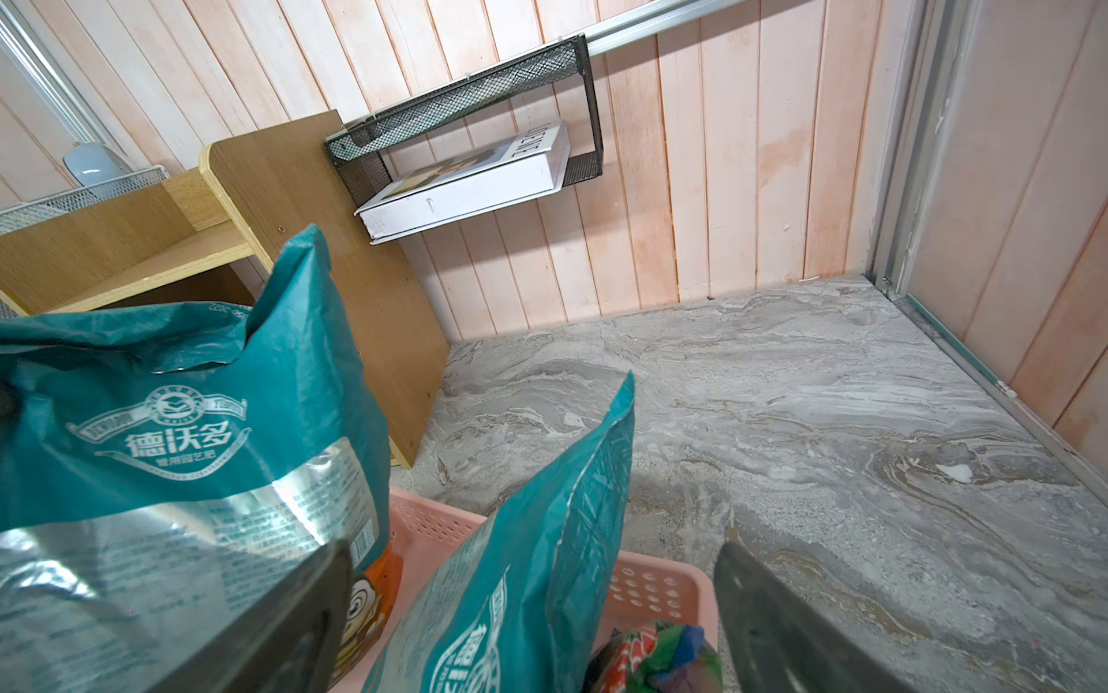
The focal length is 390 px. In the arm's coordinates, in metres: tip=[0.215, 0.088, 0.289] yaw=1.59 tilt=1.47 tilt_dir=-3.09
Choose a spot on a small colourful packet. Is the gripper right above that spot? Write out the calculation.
Small colourful packet: at (652, 660)
Going straight down, the gripper lands: below the picture
Offset right in the picture ≈ 0.016 m
Offset up in the picture ≈ 0.019 m
Picture right, in the arm's axes = (cos(yaw), sin(yaw)) = (cos(1.59), sin(1.59)) = (-0.019, 1.000)
Picture up, in the arm's axes = (-sin(yaw), cos(yaw)) = (-1.000, -0.019)
Move = offset right × picture right + offset up × picture up = 0.016 × (-0.019, 1.000) + 0.019 × (-1.000, -0.019) = (-0.019, 0.016) m
Goal = tip + move = (0.215, 0.088) + (-0.019, 0.016) = (0.196, 0.104) m
Distance to move = √((-0.019)² + 0.016²) = 0.025 m
Lined up (within 0.02 m)? 0.025 ≥ 0.02, so no
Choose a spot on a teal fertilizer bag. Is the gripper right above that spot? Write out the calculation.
Teal fertilizer bag: at (179, 457)
Going straight down, the gripper lands: below the picture
Offset right in the picture ≈ -0.171 m
Offset up in the picture ≈ 0.070 m
Picture right, in the arm's axes = (cos(yaw), sin(yaw)) = (cos(1.59), sin(1.59)) = (-0.019, 1.000)
Picture up, in the arm's axes = (-sin(yaw), cos(yaw)) = (-1.000, -0.019)
Move = offset right × picture right + offset up × picture up = -0.171 × (-0.019, 1.000) + 0.070 × (-1.000, -0.019) = (-0.067, -0.172) m
Goal = tip + move = (0.215, 0.088) + (-0.067, -0.172) = (0.148, -0.084) m
Distance to move = √((-0.067)² + (-0.172)²) = 0.185 m
Lined up (within 0.02 m)? 0.185 ≥ 0.02, so no
